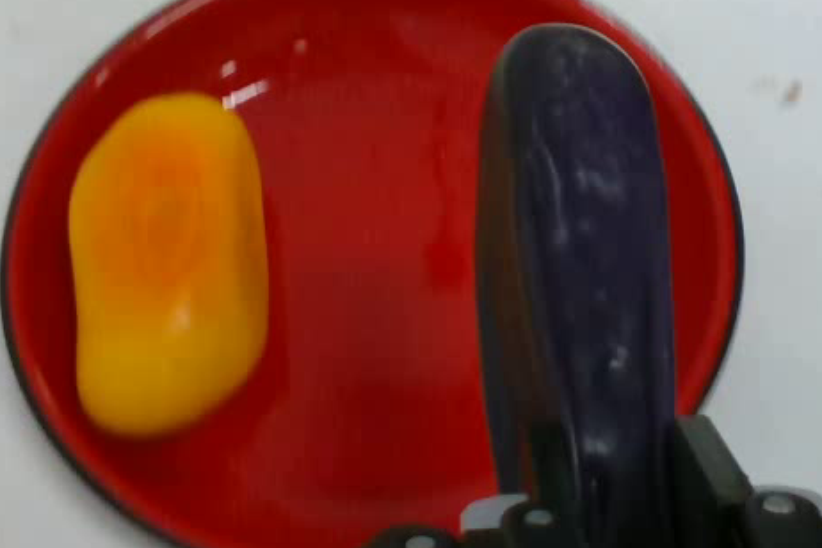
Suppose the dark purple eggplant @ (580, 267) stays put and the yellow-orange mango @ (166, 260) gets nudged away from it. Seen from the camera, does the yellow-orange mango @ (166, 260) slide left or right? left
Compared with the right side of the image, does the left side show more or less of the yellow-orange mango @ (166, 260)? more
